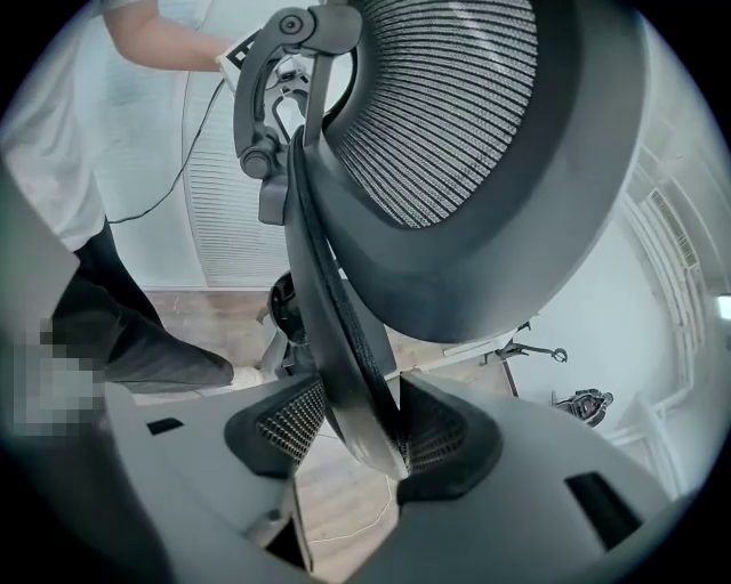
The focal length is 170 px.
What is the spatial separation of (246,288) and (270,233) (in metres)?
0.429

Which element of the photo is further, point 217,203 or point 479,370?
point 479,370

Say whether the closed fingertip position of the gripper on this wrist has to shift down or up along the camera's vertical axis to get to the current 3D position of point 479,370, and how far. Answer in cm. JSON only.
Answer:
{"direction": "down", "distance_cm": 99.0}

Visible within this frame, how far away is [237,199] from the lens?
614 millimetres

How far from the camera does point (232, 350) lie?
78.1 centimetres

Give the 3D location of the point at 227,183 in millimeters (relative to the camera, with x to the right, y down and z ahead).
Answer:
(-585, -452, 540)

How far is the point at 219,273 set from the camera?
812mm

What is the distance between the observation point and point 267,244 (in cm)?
88.4

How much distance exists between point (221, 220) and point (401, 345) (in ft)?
5.138

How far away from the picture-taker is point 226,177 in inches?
20.49

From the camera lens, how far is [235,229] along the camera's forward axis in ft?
2.334

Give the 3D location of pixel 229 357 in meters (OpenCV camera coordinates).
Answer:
(-0.746, 0.368, 0.754)

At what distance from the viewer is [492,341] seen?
0.893 metres

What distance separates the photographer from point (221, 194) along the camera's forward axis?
0.553 meters

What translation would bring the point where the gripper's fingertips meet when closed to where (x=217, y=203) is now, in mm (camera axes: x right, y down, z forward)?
(-646, -432, 461)

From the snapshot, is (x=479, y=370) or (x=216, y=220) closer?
(x=216, y=220)

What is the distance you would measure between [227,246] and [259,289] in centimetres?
38.9

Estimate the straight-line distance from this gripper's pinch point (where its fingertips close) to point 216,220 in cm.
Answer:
93.5

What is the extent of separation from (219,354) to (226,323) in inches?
7.21

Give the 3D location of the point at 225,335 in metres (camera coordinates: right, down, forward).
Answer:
(-0.795, 0.260, 0.797)

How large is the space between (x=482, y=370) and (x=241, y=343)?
261.3cm

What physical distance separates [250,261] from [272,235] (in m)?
0.212

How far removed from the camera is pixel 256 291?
3.407ft
